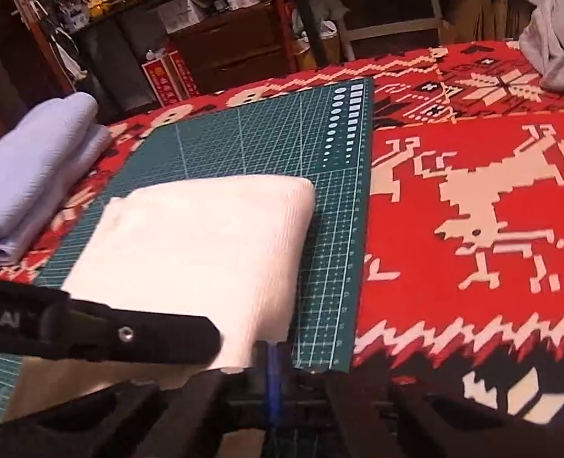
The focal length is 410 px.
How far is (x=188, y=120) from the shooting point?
510 millimetres

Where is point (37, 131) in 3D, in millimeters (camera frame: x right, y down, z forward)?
(-335, -139, 478)

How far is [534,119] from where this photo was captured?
0.909ft

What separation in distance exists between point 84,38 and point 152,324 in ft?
7.35

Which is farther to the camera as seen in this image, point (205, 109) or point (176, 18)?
point (176, 18)

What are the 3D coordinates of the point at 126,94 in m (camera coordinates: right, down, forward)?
(-0.948, -0.842, 2.293)

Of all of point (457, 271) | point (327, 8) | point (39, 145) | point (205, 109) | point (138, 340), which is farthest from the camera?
point (327, 8)

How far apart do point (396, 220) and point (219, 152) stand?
21.8 cm

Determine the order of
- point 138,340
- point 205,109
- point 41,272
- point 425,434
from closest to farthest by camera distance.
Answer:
point 425,434
point 138,340
point 41,272
point 205,109

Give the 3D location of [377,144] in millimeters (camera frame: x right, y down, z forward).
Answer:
(76, -68, 318)

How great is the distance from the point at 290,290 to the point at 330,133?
0.20m

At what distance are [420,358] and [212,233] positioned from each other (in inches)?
4.94

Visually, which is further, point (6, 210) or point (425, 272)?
point (6, 210)

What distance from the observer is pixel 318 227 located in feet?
0.85

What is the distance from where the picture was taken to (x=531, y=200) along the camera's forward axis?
0.702ft

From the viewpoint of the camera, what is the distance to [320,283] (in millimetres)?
222

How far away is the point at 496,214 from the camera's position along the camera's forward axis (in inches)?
8.51

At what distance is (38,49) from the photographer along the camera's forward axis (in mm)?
1571

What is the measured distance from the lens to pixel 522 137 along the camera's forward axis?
26.3cm

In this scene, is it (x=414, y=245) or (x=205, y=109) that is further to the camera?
(x=205, y=109)

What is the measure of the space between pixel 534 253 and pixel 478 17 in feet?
4.51

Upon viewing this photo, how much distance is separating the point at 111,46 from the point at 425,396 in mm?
2517

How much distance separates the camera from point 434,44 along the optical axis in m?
1.53
